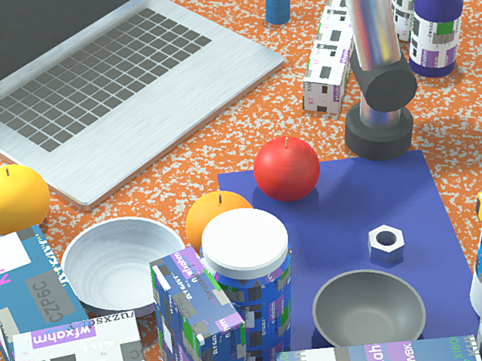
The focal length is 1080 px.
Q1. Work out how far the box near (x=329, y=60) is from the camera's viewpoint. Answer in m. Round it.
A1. About 1.23 m.

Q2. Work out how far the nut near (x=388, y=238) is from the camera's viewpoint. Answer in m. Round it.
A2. About 1.07 m.

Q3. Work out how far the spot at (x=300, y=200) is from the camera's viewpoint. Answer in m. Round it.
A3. About 1.12 m.

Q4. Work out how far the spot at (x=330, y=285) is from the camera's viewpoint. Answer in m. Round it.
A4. About 1.00 m.

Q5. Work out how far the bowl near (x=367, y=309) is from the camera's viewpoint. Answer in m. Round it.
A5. About 1.01 m.

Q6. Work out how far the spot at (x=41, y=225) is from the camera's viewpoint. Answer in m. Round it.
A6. About 1.11 m.

